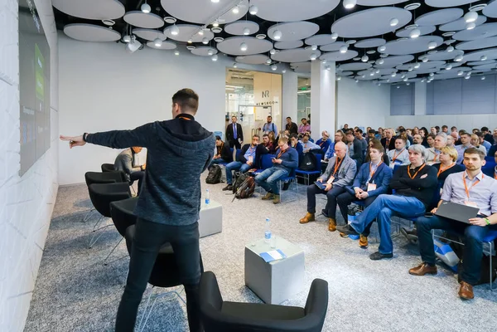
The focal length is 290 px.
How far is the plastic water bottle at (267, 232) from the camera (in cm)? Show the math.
Edge pixels: (268, 218), (268, 243)
Real span: about 24.5 cm
Span in pixels = 243 - 218 = 25 px
Depth = focal length * real span / span in pixels = 290 * 24.5 / 25 = 284.2 cm
